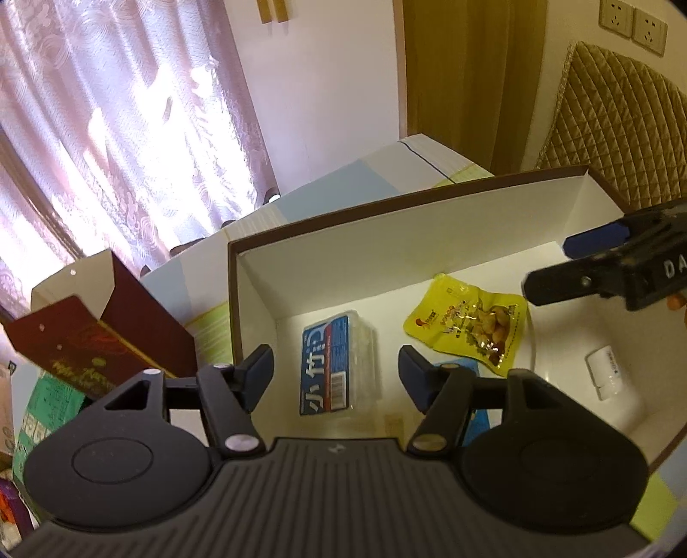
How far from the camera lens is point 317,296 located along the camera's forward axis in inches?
11.41

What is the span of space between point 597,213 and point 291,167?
38.95 inches

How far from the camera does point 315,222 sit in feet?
0.738

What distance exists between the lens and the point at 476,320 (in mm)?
262

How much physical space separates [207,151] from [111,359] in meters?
1.134

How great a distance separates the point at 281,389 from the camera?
23.6cm

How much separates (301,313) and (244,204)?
120.5 cm

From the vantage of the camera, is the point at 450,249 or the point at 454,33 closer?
the point at 450,249

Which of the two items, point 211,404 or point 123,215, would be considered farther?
point 123,215

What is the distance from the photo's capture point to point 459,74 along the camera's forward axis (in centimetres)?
44.7

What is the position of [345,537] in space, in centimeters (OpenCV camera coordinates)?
(0.2, 4.1, 3.7)

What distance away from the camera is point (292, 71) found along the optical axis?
681 millimetres

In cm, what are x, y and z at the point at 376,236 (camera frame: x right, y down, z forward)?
(3.1, -2.8, 24.4)

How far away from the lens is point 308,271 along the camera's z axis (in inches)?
10.19

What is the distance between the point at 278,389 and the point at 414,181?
316 millimetres

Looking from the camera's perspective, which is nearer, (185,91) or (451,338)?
(451,338)

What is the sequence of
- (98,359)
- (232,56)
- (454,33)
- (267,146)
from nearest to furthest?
(98,359) < (454,33) < (232,56) < (267,146)

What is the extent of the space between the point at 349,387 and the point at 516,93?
74.4cm

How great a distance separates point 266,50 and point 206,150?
0.529m

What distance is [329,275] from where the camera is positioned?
270 millimetres

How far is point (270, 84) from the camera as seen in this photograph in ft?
2.719

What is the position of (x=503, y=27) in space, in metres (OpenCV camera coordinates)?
(0.324, -0.475, 0.415)

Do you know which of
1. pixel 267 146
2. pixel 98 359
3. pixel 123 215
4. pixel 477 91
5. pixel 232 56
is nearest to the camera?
pixel 98 359
